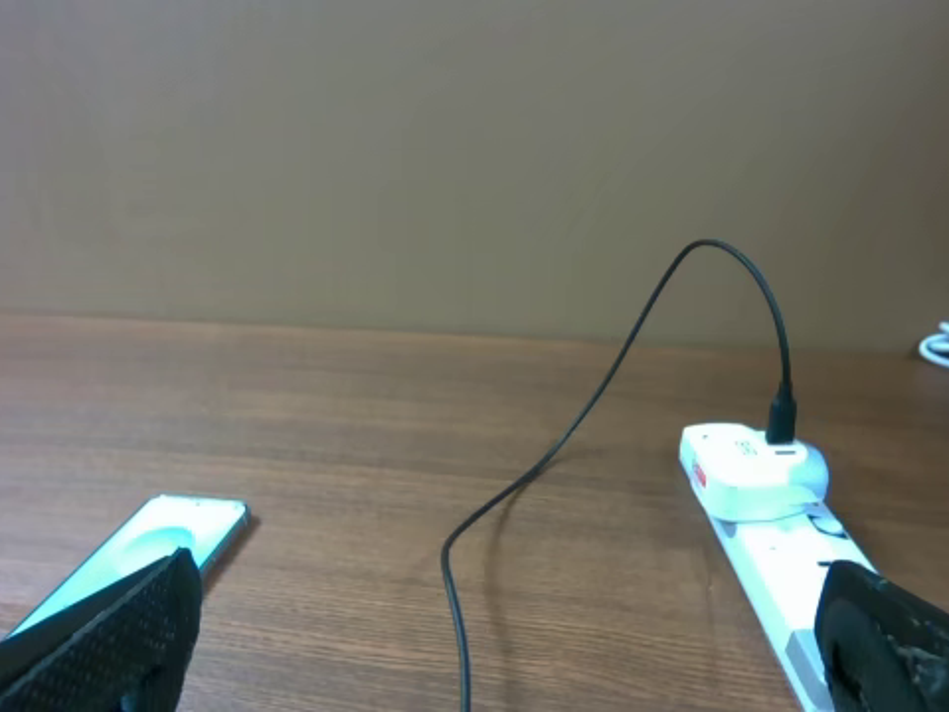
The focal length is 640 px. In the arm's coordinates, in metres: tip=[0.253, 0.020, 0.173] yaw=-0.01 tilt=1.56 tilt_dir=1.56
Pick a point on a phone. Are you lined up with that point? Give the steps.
Phone: at (196, 523)
Spot straight below the gripper: below the picture
Gap right in the picture ≈ -0.184 m
Gap up in the picture ≈ 0.226 m
Picture right, in the arm's axes = (cos(yaw), sin(yaw)) = (cos(-0.01), sin(-0.01)) = (1.000, -0.010)
Picture up, in the arm's axes = (-sin(yaw), cos(yaw)) = (0.010, 1.000)
Move = gap right · picture right + gap up · picture up = -0.184 · (1.000, -0.010) + 0.226 · (0.010, 1.000) = (-0.182, 0.228) m
New position = tip + move = (0.253, 0.020) + (-0.182, 0.228) = (0.071, 0.248) m
Length of the move = √((-0.182)² + 0.228²) = 0.292 m
Lined up (within 0.02 m)? 0.292 ≥ 0.02, so no
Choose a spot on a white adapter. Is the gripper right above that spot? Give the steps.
White adapter: at (760, 481)
Spot straight below the gripper: below the picture
Gap right in the picture ≈ 0.135 m
Gap up in the picture ≈ 0.213 m
Picture right, in the arm's axes = (cos(yaw), sin(yaw)) = (cos(-0.01), sin(-0.01)) = (1.000, -0.010)
Picture up, in the arm's axes = (-sin(yaw), cos(yaw)) = (0.010, 1.000)
Move = gap right · picture right + gap up · picture up = 0.135 · (1.000, -0.010) + 0.213 · (0.010, 1.000) = (0.137, 0.212) m
New position = tip + move = (0.253, 0.020) + (0.137, 0.212) = (0.390, 0.232) m
Length of the move = √(0.137² + 0.212²) = 0.252 m
Lined up (within 0.02 m)? 0.252 ≥ 0.02, so no
